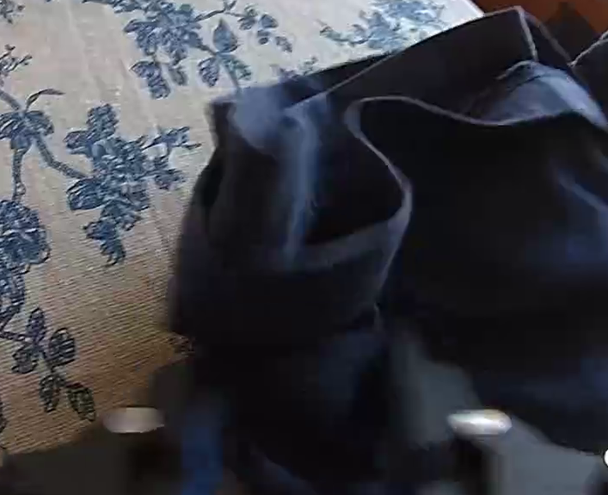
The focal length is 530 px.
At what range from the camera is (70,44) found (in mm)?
164

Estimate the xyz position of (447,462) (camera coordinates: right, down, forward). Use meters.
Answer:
(0.022, 0.034, 0.078)

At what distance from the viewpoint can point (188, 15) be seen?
7.56 inches

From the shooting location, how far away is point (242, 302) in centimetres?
9.9

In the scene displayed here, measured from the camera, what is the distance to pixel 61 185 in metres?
0.138

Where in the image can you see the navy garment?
(491, 235)

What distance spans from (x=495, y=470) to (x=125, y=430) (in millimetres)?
59

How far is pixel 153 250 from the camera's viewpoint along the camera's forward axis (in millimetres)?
139

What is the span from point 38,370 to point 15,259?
0.030 meters

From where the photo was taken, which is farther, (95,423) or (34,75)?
(34,75)

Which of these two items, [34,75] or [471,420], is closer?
[471,420]

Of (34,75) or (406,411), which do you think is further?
(34,75)

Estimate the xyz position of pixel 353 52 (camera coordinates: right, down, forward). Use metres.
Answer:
(0.021, -0.082, 0.215)

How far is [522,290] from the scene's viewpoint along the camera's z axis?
0.125 m

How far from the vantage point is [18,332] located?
11.5 centimetres

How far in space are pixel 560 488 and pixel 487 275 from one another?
0.223ft

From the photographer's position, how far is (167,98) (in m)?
0.166

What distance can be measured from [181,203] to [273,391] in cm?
6.8
